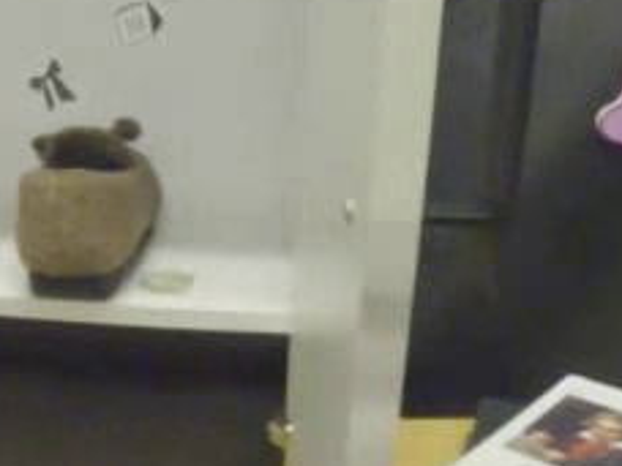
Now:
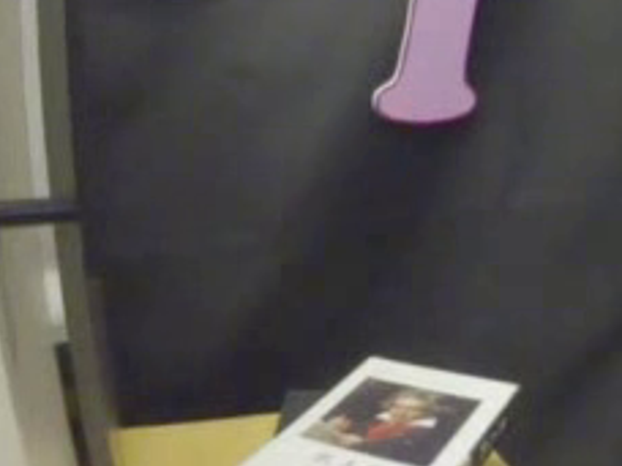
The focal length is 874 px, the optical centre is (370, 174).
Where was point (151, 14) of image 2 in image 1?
hidden
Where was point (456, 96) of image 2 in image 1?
out of view
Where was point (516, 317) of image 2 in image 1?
out of view
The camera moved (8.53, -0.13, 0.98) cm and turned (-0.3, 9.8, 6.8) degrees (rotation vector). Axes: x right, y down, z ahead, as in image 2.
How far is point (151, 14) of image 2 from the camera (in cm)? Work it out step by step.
Same point in image 1: hidden, so can't triangulate
Depth: about 100.6 cm
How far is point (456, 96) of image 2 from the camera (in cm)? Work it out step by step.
Same point in image 1: out of view, so can't triangulate
Depth: about 112.2 cm
